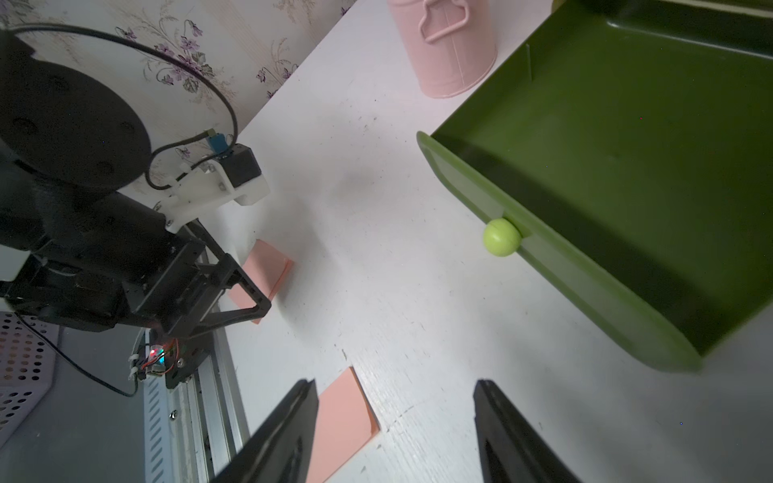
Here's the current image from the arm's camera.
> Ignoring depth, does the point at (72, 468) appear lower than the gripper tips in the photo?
yes
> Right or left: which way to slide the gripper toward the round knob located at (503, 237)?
right
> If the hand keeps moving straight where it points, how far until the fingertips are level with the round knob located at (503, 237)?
9.1 centimeters
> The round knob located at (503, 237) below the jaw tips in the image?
no
